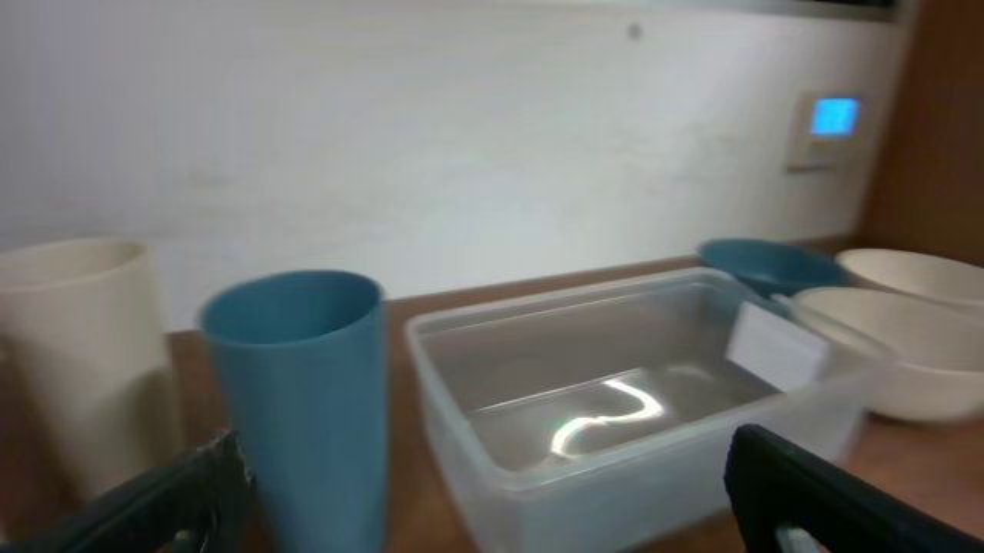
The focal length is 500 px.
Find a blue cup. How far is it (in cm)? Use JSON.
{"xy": [292, 324], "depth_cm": 29.5}
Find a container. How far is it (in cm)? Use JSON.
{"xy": [780, 268], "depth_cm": 68.9}
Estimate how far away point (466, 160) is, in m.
0.628
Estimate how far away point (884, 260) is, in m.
0.656
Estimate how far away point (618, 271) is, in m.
0.766
